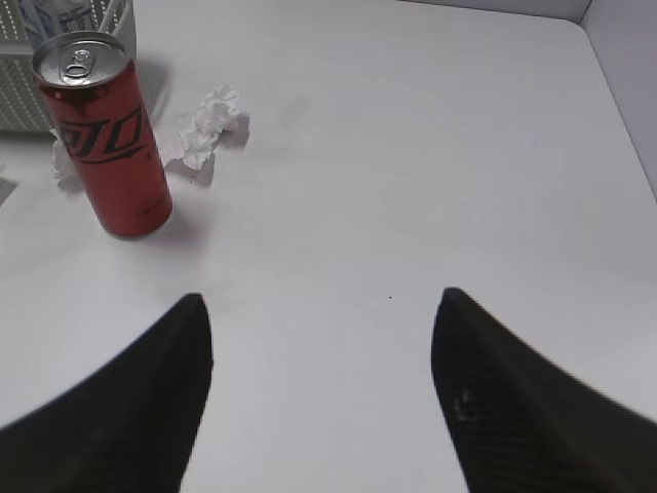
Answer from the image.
<question>Find the distance between the point at (613, 82) and the camera.</question>
<answer>21 in</answer>
<question>Find the distance between the point at (523, 281) and the camera.</question>
<answer>15 in</answer>
<question>Find the distance between the point at (322, 413) and the camera.</question>
<answer>12 in</answer>
<question>Find the distance between the point at (23, 384) and the camera.</question>
<answer>12 in</answer>
<question>Find the distance between the point at (556, 220) and the camera.</question>
<answer>16 in</answer>
